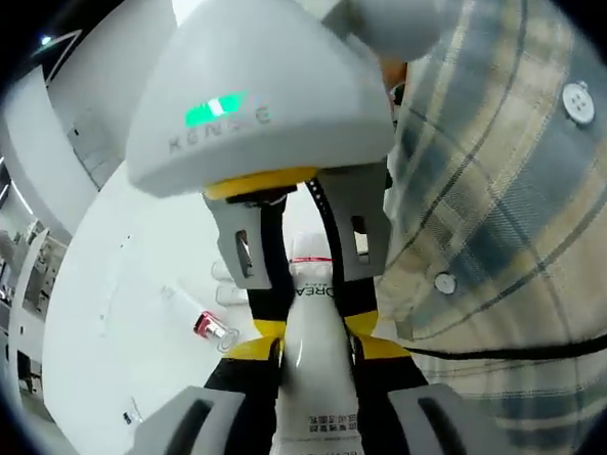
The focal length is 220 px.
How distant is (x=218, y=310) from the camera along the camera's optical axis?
294 millimetres

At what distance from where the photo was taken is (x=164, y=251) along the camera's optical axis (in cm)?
38.6

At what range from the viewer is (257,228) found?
0.10 m

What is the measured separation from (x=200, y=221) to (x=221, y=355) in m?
0.28

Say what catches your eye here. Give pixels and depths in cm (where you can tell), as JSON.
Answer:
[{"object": "red cap", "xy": [209, 325], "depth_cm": 24.7}, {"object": "white table", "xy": [109, 349]}]

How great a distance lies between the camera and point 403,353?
0.08m

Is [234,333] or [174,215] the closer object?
[234,333]

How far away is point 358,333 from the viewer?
0.11 m

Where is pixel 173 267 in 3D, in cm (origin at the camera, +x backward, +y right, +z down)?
(-35.6, -25.0, 7.3)

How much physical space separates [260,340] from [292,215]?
1.003ft

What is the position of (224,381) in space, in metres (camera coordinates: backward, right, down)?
(-0.059, -0.029, 0.055)

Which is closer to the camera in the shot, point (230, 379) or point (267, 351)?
point (230, 379)

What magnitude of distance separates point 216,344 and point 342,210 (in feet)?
0.92

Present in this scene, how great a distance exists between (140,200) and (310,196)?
0.54 metres

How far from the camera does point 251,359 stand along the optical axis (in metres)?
0.08

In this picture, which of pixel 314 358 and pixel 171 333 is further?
pixel 171 333

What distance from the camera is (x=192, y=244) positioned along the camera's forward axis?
1.260ft

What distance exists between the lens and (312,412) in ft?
0.24
